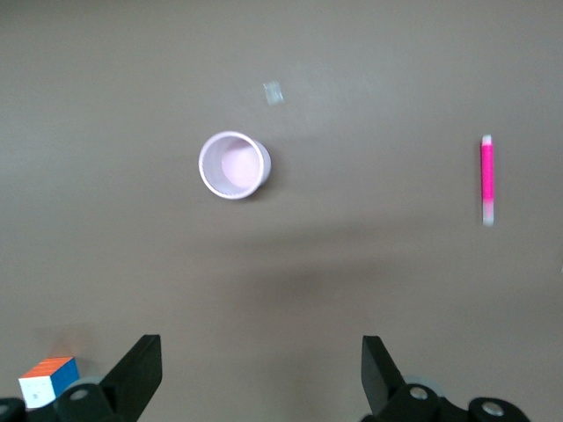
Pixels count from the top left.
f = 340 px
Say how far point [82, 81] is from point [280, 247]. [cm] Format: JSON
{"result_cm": 42.1}

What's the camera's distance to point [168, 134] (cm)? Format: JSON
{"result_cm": 55.2}

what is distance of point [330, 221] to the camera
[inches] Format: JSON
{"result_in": 21.9}

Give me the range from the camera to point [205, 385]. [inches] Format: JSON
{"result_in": 25.2}

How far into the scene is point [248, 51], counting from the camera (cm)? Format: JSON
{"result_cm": 51.7}

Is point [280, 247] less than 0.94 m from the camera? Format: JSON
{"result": true}

